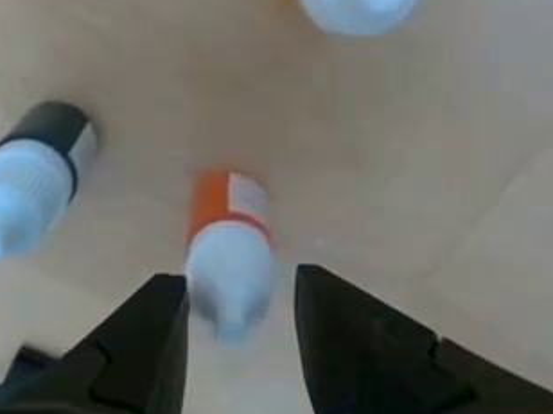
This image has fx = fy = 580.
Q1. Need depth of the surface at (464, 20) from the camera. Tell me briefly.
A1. 4.9 inches from the camera.

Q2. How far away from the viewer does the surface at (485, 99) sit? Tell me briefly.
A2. Around 5.2 inches.

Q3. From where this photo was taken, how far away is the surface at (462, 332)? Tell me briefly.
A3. Maybe 6.4 inches.

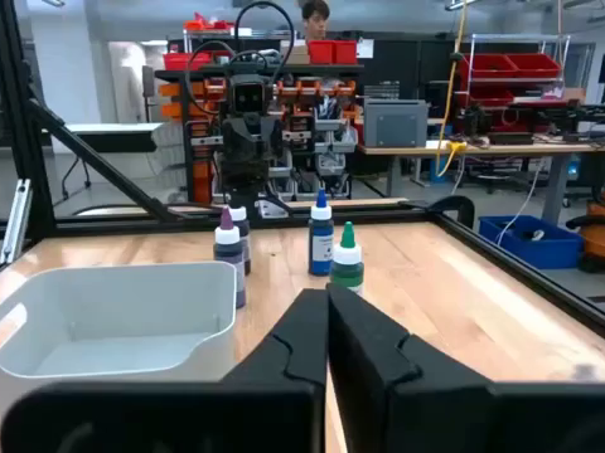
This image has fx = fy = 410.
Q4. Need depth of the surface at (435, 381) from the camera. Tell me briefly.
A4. 2.3 inches from the camera.

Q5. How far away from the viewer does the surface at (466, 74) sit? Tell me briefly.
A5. Around 91.7 inches.

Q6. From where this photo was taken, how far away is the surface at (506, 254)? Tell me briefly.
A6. Maybe 24.0 inches.

